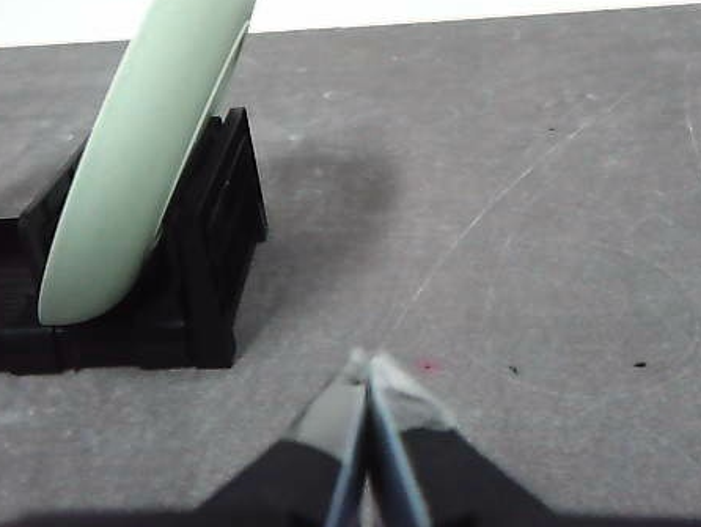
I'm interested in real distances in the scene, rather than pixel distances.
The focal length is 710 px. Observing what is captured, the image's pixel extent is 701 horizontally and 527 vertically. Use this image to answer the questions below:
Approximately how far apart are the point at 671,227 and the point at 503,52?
0.30m

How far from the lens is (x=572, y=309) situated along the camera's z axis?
12.95 inches

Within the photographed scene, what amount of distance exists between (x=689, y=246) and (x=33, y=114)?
0.51 metres

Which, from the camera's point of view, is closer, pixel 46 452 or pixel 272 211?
pixel 46 452

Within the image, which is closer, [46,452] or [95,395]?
[46,452]

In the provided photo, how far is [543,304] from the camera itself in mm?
334

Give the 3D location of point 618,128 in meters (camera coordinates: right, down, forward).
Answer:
(0.183, -0.092, 0.477)

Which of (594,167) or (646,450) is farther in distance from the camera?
(594,167)

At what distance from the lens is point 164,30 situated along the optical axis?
22.7cm

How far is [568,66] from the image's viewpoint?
576mm

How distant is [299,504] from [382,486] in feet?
0.09

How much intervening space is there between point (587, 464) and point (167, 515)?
0.23 m

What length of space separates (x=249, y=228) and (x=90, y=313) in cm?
11.6

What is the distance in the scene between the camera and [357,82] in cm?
59.4

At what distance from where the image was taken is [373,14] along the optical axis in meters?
0.71

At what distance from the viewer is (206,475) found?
272 millimetres

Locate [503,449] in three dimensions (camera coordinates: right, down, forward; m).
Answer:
(0.058, 0.070, 0.268)

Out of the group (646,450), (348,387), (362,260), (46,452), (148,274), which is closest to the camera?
(348,387)

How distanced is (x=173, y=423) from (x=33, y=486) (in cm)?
5.5

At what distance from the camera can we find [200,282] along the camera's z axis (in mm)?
299

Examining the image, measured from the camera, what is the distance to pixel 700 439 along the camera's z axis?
0.860ft

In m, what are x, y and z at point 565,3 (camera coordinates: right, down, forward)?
(0.213, -0.258, 0.692)

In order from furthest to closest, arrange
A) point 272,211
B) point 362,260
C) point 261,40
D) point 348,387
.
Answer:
point 261,40, point 272,211, point 362,260, point 348,387
